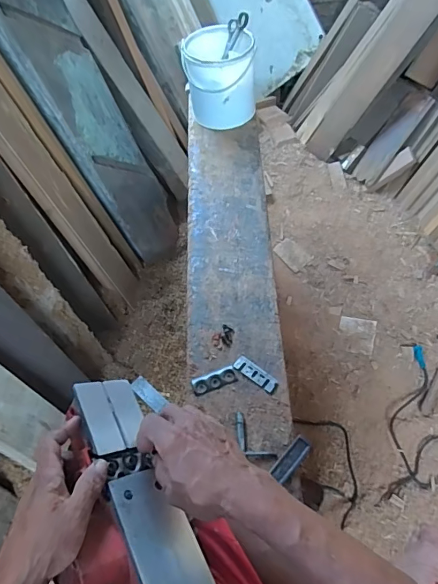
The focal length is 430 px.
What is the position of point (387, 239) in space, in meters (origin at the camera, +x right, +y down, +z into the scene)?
(0.654, -0.204, 1.653)

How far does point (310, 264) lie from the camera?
162.2 centimetres

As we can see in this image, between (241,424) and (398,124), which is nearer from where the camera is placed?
(241,424)

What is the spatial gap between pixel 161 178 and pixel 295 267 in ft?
1.990

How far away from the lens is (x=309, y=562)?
36.0cm

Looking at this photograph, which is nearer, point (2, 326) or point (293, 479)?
point (293, 479)

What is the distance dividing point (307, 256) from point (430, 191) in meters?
0.523

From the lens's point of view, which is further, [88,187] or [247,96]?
[88,187]

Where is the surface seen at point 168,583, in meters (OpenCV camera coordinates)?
(-0.048, 0.276, 0.405)

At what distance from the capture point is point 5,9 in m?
0.980

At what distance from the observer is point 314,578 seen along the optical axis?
0.355 m

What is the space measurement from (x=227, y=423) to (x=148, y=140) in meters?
1.147

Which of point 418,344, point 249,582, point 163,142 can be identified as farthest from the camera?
point 163,142

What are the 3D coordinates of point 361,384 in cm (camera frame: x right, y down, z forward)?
(45.8, 29.7, 137.0)

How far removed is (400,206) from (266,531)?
160.6cm

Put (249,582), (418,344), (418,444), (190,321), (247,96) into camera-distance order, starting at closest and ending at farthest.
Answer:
(249,582) → (190,321) → (247,96) → (418,444) → (418,344)

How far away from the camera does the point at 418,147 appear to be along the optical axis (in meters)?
1.663

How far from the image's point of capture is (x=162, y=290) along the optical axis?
1475 millimetres

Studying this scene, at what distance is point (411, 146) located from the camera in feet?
5.440

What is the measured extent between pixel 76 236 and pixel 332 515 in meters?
1.062

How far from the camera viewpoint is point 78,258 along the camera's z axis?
126.0 centimetres

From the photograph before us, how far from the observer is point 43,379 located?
3.189 ft

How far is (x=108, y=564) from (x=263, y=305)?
1.720 feet
